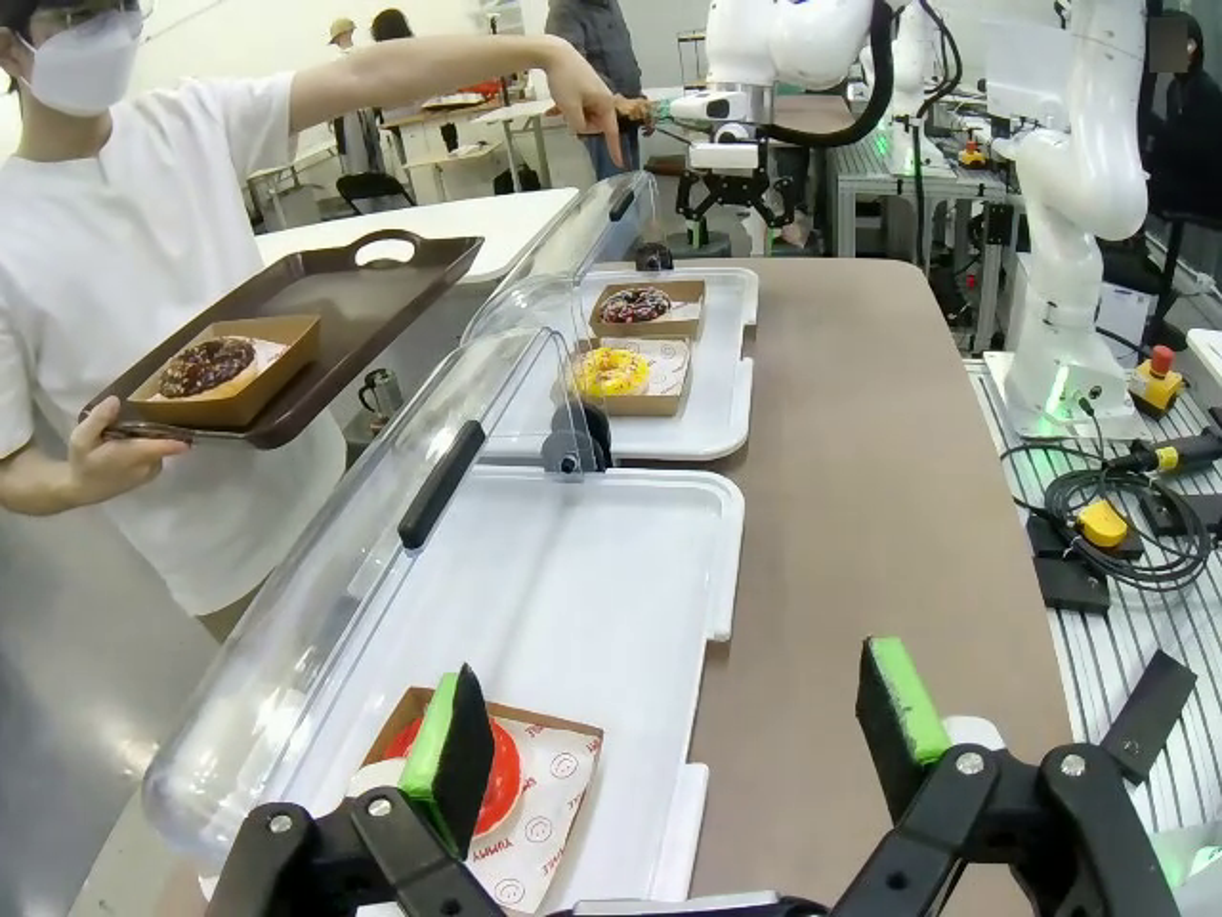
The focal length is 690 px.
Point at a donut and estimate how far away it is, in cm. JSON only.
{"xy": [642, 304], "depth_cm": 86.6}
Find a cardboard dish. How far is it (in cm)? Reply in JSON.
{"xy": [680, 323], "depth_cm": 83.5}
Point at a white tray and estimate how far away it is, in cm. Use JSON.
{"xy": [520, 593], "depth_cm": 54.1}
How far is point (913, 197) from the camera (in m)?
1.99
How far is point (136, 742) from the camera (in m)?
1.45
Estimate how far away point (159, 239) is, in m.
0.55
